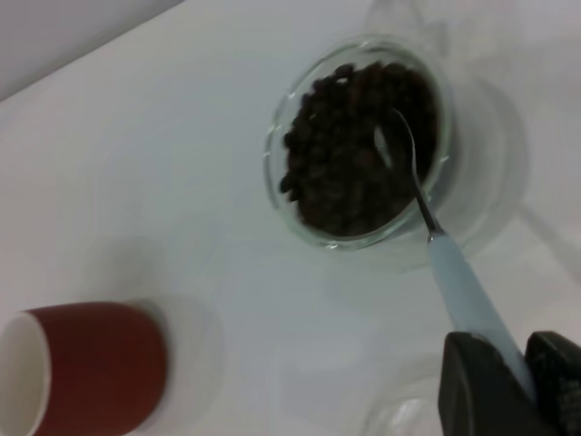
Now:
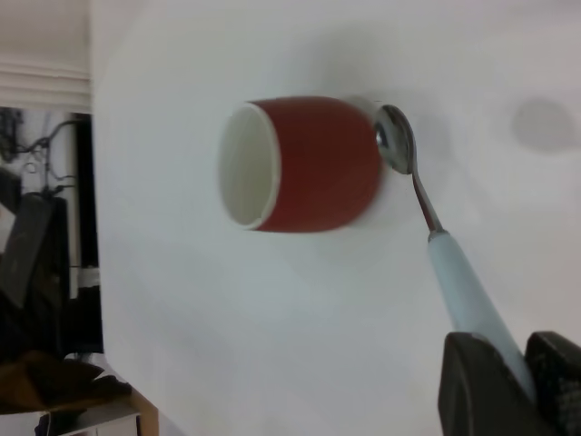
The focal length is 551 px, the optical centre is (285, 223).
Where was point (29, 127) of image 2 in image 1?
out of view
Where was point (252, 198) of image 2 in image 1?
[23, 404]
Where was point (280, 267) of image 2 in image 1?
out of view
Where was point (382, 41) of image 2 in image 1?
[164, 250]
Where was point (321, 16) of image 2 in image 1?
[114, 222]
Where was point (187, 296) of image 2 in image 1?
out of view
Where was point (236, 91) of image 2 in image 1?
[29, 282]
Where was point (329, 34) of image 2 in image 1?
[119, 239]
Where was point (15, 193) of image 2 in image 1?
out of view
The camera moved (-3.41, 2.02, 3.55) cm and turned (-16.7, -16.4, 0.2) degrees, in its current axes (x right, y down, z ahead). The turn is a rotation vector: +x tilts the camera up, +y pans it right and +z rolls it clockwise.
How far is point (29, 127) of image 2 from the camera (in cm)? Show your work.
In image 1: out of view, so can't triangulate
Estimated depth ≈ 148.2 cm
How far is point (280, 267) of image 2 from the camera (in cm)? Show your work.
In image 1: out of view, so can't triangulate
Estimated depth ≈ 46.7 cm
